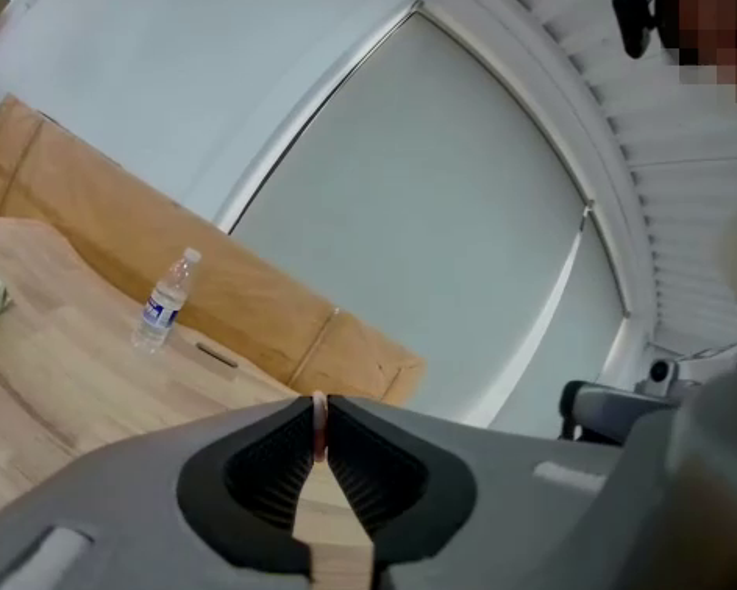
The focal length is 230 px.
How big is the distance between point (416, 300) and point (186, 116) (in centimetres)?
109.5

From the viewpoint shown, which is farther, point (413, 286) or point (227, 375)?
point (413, 286)

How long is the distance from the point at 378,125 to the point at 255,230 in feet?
2.171

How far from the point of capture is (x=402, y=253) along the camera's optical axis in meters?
0.981

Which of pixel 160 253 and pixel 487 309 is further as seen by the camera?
pixel 487 309

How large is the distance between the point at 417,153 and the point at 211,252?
2.952 feet

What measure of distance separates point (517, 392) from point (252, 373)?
5.517ft

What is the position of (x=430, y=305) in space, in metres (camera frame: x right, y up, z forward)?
(0.280, -0.046, 1.074)

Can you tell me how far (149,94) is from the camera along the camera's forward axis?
15.57 inches

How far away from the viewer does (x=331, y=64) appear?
581mm

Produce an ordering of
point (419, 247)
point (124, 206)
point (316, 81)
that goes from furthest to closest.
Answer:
point (419, 247) > point (316, 81) > point (124, 206)

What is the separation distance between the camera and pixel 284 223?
0.796m

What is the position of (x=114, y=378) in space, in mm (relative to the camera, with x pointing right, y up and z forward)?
(-393, -143, 234)

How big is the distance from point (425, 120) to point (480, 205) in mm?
470

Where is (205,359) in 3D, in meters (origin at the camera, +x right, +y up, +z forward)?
(-0.379, -0.160, 0.466)

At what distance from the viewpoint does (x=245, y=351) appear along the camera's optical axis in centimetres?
61.3

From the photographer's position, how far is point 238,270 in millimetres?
569

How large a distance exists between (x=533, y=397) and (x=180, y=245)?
7.321 feet

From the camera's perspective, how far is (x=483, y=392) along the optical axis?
1333 mm

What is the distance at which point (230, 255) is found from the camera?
0.555 m

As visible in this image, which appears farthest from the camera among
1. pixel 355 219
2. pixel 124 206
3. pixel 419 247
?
pixel 419 247

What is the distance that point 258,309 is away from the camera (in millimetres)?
608

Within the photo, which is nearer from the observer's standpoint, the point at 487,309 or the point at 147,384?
the point at 147,384
